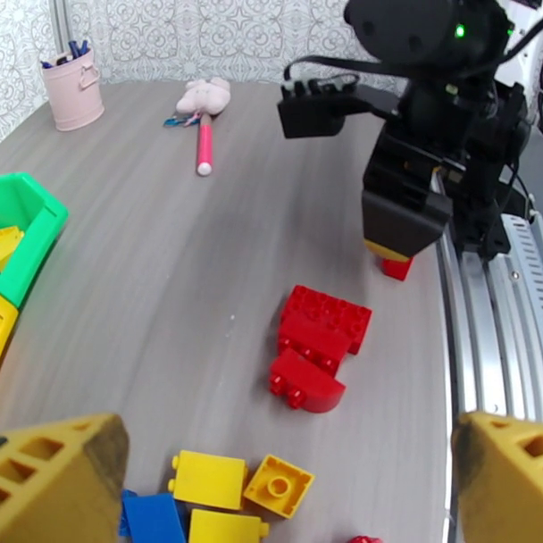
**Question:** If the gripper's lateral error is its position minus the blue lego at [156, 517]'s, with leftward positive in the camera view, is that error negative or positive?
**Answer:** Negative

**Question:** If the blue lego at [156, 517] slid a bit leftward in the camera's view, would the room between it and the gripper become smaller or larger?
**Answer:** Larger

